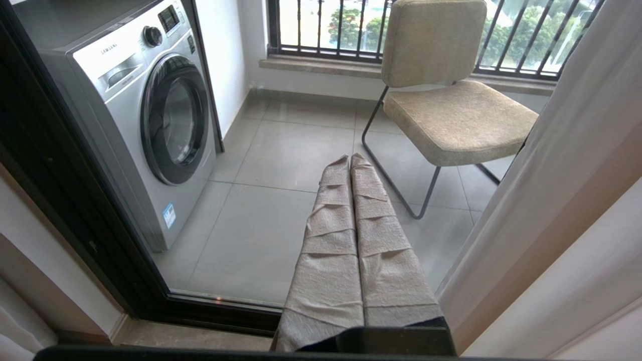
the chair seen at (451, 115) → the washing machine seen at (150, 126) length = 1.1 m.
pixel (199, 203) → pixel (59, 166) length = 0.8 m.
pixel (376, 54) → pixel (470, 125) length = 0.8 m.
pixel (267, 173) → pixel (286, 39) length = 0.8 m.
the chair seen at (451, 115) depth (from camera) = 1.4 m.
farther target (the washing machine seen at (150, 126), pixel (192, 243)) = Pixel (192, 243).
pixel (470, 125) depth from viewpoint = 1.3 m.
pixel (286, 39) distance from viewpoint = 1.9 m.
